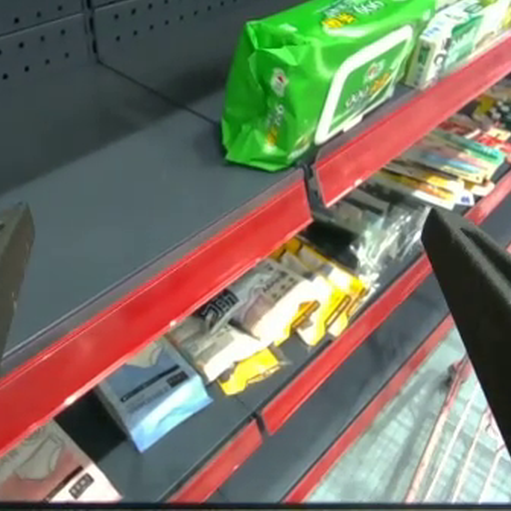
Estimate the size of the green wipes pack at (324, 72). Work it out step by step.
Actual size ≈ 17.8 cm
Endpoints: (224, 110), (415, 39)
Apparent size = √((415 - 224)² + (110 - 39)²) = 204 px
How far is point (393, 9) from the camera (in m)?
0.393
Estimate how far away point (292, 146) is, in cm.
38.6
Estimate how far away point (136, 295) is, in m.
0.326
